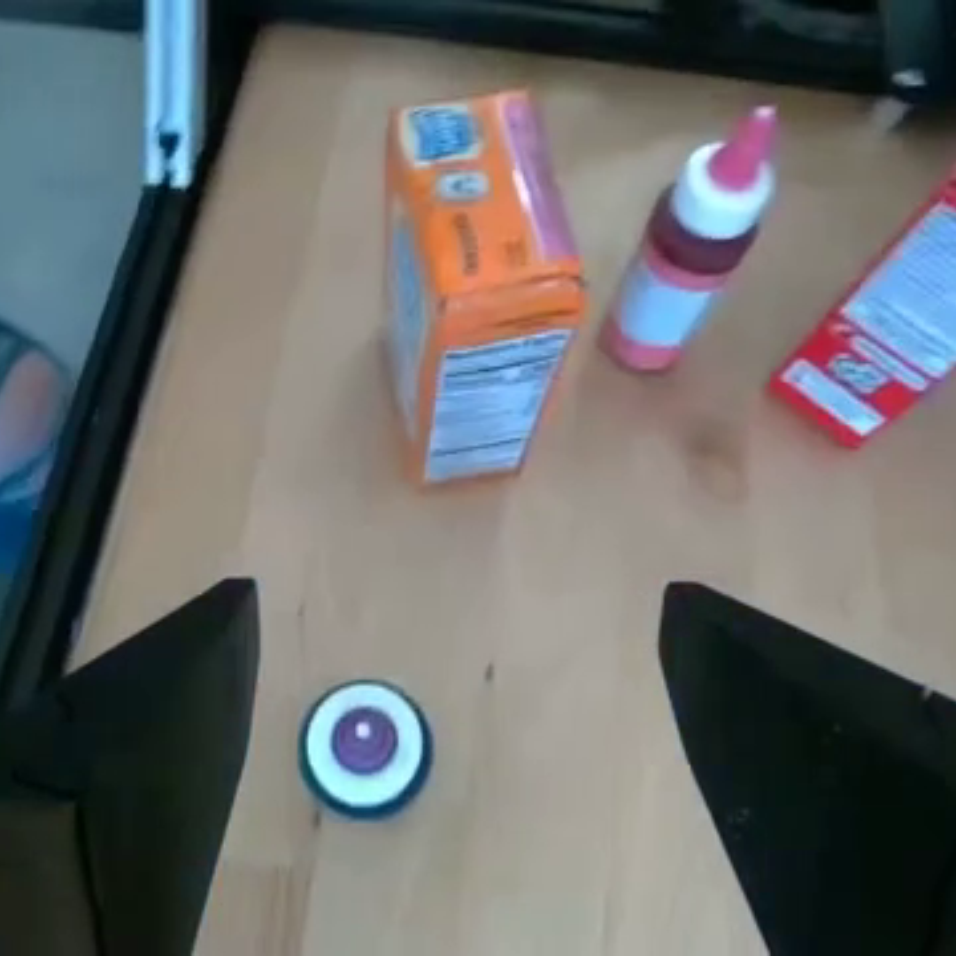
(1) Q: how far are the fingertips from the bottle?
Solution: 20.9 cm
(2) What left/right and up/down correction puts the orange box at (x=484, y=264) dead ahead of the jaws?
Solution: right by 1.3 cm, up by 2.9 cm
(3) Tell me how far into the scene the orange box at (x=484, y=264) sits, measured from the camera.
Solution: 21.7 cm
